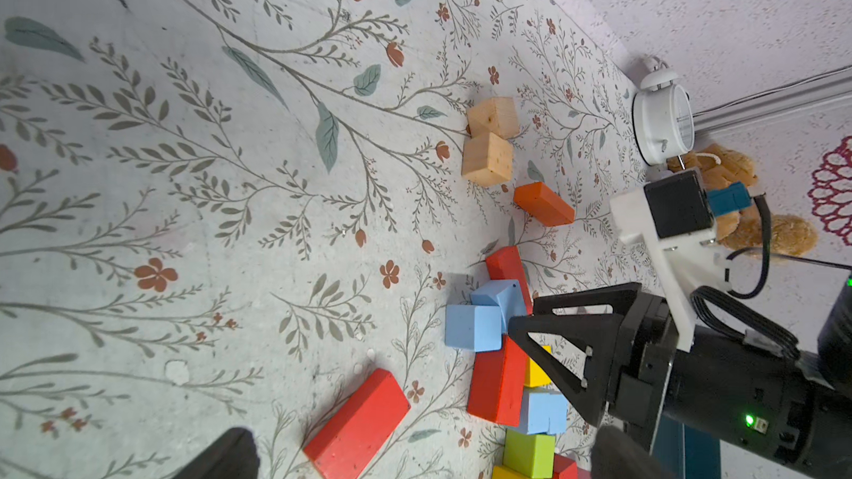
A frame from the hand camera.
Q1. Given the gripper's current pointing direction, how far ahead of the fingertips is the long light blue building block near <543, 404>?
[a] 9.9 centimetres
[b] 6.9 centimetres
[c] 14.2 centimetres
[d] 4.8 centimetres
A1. c

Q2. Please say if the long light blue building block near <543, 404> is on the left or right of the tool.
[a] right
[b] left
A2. a

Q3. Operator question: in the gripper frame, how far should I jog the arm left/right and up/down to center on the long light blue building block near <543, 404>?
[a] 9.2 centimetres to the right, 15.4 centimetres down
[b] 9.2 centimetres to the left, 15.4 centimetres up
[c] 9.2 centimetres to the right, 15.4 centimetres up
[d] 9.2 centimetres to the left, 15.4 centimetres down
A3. a

